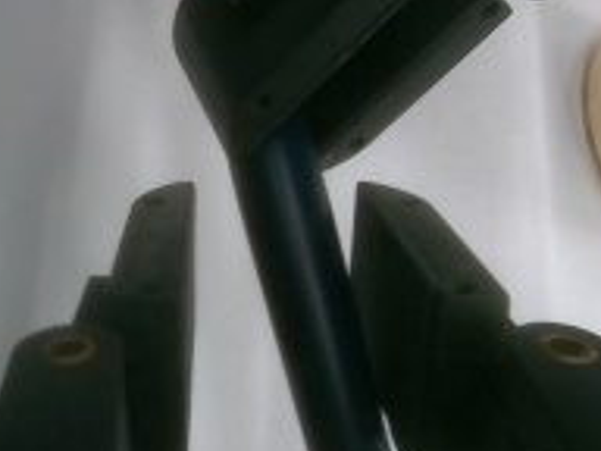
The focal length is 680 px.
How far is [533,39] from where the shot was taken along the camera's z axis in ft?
0.959

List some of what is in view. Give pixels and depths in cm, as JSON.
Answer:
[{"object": "blue handle", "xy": [317, 352], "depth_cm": 8.7}]

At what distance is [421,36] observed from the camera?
93 millimetres

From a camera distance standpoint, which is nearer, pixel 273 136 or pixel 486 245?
pixel 273 136

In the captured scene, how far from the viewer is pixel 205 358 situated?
0.163m

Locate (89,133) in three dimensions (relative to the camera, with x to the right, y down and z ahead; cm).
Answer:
(-4.8, -2.1, 15.0)

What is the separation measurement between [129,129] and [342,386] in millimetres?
94

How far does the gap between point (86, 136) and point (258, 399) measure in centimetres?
7.7

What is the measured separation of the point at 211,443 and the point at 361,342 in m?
0.085

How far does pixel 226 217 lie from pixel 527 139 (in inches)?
5.93

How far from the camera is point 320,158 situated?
0.300ft

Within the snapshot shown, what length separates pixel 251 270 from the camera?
0.576 feet

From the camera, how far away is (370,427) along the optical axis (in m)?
0.088

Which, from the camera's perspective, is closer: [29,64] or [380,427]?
[380,427]

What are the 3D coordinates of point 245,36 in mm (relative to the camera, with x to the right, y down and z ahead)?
(-7, -24, 84)

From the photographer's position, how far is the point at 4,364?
131mm

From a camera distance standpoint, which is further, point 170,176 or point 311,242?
point 170,176

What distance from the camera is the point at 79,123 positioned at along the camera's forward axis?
149mm
